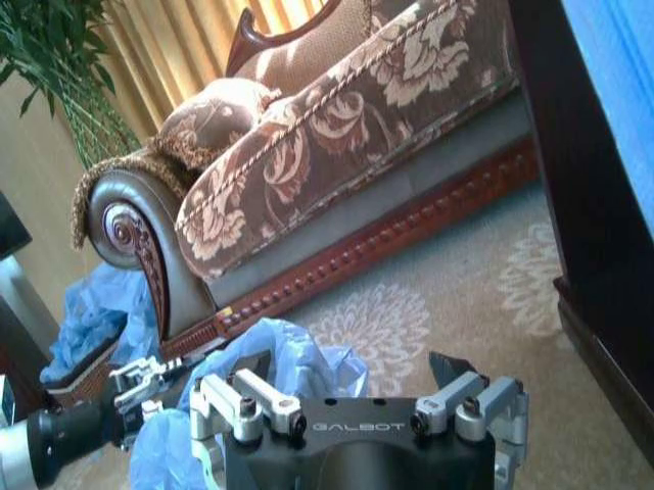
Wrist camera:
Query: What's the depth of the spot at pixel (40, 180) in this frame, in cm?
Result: Close to 216.9 centimetres.
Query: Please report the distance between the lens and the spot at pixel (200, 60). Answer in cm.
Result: Maybe 245.0 centimetres.
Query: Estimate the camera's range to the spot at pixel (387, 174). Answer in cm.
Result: Maybe 86.5 centimetres.
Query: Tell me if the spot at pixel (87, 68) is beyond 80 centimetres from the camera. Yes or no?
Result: yes
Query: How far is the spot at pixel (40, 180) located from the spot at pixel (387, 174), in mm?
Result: 2443 millimetres or so.
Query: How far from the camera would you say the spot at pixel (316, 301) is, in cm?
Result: The depth is 115.3 centimetres.
